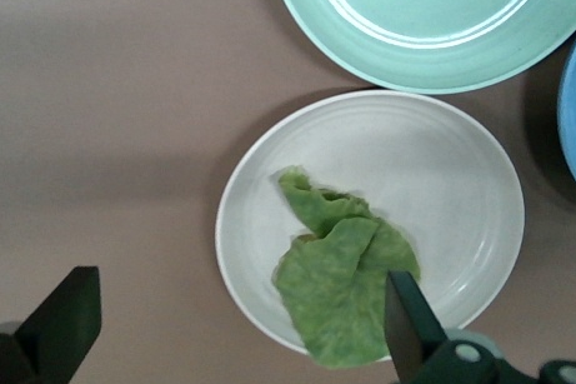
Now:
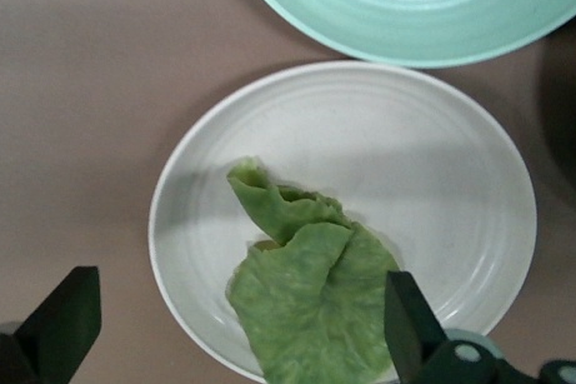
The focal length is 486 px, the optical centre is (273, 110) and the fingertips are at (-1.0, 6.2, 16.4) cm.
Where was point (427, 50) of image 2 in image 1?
[438, 80]
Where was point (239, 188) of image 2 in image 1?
[288, 190]
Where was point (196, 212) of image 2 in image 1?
[250, 211]
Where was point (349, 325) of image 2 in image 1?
[374, 304]
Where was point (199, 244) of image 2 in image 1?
[251, 238]
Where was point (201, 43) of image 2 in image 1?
[258, 74]
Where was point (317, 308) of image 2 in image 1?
[349, 289]
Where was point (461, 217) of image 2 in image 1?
[464, 212]
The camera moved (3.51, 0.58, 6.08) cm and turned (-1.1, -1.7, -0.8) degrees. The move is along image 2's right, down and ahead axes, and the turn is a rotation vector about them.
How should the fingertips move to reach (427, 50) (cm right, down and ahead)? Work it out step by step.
Match in image 1: (438, 80)
Lens distortion: small
Corrected for the turn = (438, 80) rotated by (1.1, 1.7, 0.8) degrees = (455, 73)
Shift in x = 455 - 427 = 28 px
Pixels from centre = 455 - 273 = 182 px
Depth = (focal length × move right - pixels from centre × move ahead) / shift = (486 × 3.51 - 182 × 6.08) / 28 = (1705.86 - 1106.56) / 28 = 599.3 / 28 = 21.4 cm
Right of the camera = (x - centre x) × depth / focal length = (427 - 273) × 21.4 / 486 = 6.8 cm
Down from the camera = (y - centre y) × depth / focal length = (50 - 110) × 21.4 / 486 = -2.6 cm
From the fingertips = (right, down, depth) - fingertips = (6.8, -2.6, 21.4) - (-1.0, 6.2, 16.4) = (7.8, -8.8, 5.0) cm
Between the fingers? no
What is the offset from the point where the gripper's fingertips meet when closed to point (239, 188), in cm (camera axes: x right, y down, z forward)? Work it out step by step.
Match in image 1: (288, 190)
Lens distortion: small
Corrected for the turn = (288, 190) rotated by (1.1, 1.7, 0.8) degrees = (301, 181)
Shift in x = 301 - 239 = 62 px
Pixels from centre = 301 - 273 = 28 px
Depth = (focal length × move right - pixels from centre × move ahead) / shift = (486 × 3.51 - 28 × 6.08) / 62 = (1705.86 - 170.24) / 62 = 1535.62 / 62 = 24.8 cm
Right of the camera = (x - centre x) × depth / focal length = (239 - 273) × 24.8 / 486 = -1.7 cm
Down from the camera = (y - centre y) × depth / focal length = (188 - 110) × 24.8 / 486 = 4.0 cm
From the fingertips = (right, down, depth) - fingertips = (-1.7, 4.0, 24.8) - (-1.0, 6.2, 16.4) = (-0.7, -2.2, 8.4) cm
Between the fingers? no
